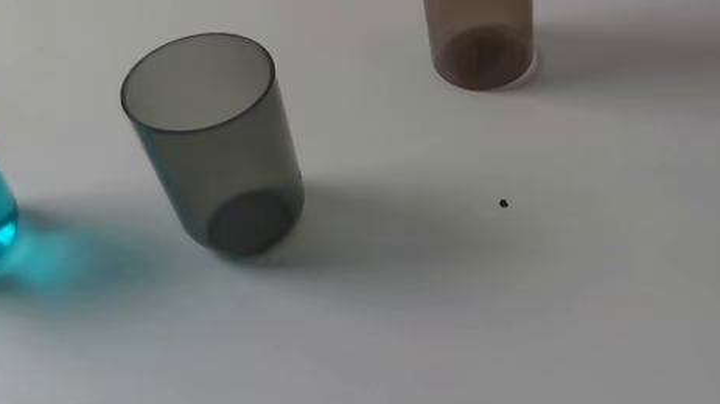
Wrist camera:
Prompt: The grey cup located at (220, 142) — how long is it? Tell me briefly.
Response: The actual length of the grey cup located at (220, 142) is close to 9.7 cm.

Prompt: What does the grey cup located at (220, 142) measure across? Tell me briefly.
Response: The width across the grey cup located at (220, 142) works out to 5.7 cm.

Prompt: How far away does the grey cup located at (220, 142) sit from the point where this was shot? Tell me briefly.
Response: The grey cup located at (220, 142) is at a depth of 36.8 cm.

